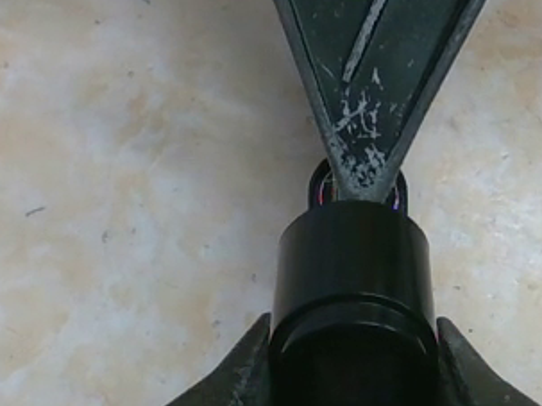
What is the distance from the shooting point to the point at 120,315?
267 mm

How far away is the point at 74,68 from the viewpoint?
30.0 cm

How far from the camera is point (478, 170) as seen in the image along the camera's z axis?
10.49 inches

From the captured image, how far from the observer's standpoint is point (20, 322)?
0.271 metres

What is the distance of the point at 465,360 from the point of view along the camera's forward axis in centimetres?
11.5

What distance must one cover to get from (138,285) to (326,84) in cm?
12.1

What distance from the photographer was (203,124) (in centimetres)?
28.6

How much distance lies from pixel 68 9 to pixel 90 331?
0.447ft

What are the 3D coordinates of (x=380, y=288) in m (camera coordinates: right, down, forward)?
(0.018, 0.015, 0.116)

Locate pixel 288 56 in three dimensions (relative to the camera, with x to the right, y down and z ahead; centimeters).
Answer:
(0.8, -5.9, 29.0)

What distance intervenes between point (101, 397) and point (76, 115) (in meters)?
0.113

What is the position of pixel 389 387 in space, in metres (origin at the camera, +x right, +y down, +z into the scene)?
(0.017, 0.027, 0.099)

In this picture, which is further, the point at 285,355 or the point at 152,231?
the point at 152,231

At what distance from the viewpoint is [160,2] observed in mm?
305

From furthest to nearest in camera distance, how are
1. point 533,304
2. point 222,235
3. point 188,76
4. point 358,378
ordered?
point 188,76
point 222,235
point 533,304
point 358,378

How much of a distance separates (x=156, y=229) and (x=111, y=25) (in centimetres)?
9.1

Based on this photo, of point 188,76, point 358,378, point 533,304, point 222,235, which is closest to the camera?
point 358,378

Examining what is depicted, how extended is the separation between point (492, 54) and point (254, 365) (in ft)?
0.684

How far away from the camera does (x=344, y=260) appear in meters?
0.120

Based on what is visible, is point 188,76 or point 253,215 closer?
point 253,215

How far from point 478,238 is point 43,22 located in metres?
0.200

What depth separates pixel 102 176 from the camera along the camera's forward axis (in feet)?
0.934
